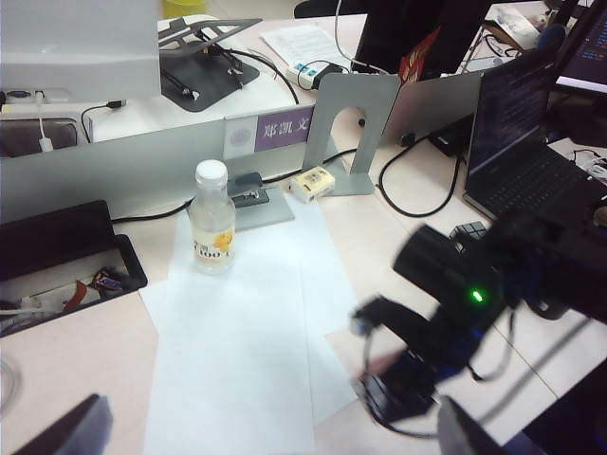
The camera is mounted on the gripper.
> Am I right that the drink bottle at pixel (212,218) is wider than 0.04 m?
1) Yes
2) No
1
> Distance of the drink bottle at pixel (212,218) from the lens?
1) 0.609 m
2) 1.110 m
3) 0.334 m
1
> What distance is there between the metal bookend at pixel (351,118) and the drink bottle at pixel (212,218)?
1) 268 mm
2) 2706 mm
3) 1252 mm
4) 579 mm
4
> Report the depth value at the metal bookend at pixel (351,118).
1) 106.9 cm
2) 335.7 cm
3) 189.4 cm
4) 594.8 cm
1
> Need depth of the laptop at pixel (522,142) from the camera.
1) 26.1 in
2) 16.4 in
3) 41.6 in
3
